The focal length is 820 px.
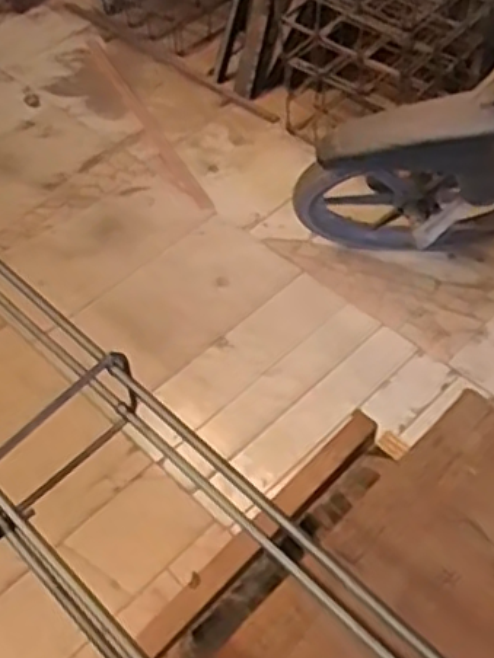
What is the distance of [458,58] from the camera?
2228mm

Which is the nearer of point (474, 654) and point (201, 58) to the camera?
point (474, 654)

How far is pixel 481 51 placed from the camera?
2.266 metres

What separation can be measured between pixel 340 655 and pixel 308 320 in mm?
1543

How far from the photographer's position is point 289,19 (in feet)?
7.360

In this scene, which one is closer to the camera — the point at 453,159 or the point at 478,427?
the point at 478,427

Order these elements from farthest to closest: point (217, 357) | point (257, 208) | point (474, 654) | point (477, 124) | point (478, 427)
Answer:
point (257, 208)
point (217, 357)
point (477, 124)
point (478, 427)
point (474, 654)

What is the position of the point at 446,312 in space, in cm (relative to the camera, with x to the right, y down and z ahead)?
(47.6, -4.4, 201.0)

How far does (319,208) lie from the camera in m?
1.943

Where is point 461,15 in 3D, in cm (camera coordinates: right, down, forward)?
(52.3, -77.0, 200.0)

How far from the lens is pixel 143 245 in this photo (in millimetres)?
2112

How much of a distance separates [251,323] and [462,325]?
1.646ft

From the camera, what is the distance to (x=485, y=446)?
1.685 ft

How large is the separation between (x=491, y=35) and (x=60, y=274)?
1322 mm

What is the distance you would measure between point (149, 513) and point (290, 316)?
0.583 meters

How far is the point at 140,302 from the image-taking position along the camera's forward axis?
201.2 cm

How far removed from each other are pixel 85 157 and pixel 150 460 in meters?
1.067

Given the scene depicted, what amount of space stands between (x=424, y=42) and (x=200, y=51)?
968 mm

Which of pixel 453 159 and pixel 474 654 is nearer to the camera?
pixel 474 654

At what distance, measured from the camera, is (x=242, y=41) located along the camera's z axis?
8.207ft

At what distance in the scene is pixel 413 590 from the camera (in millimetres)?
465

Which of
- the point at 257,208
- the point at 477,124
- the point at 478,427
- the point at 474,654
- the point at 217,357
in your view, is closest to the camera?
the point at 474,654

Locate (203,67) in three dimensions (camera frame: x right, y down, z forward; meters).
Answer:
(-0.141, -0.843, 2.594)
